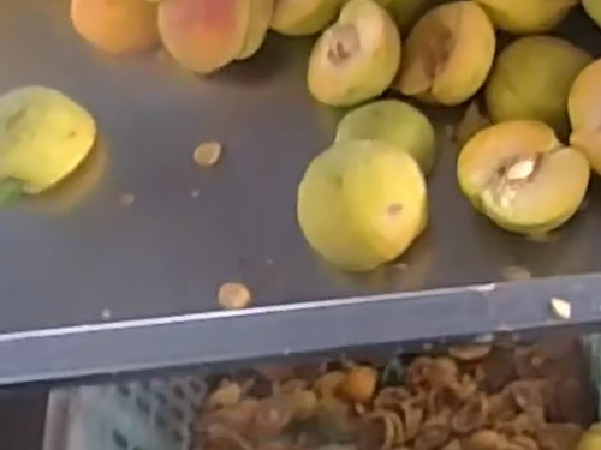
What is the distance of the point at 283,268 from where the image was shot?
503mm

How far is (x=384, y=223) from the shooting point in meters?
0.46

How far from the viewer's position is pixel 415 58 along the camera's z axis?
20.82 inches

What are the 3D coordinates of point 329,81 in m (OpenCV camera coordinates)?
(0.017, -0.078, 0.522)

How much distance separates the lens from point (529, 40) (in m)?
0.50

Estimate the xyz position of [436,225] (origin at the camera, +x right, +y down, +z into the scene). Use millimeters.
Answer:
(74, 0, 510)

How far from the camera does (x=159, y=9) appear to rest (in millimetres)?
568

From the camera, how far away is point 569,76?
48.3 centimetres

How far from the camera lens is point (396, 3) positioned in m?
0.55

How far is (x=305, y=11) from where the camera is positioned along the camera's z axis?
55.4cm

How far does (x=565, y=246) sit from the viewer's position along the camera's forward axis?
0.49 metres
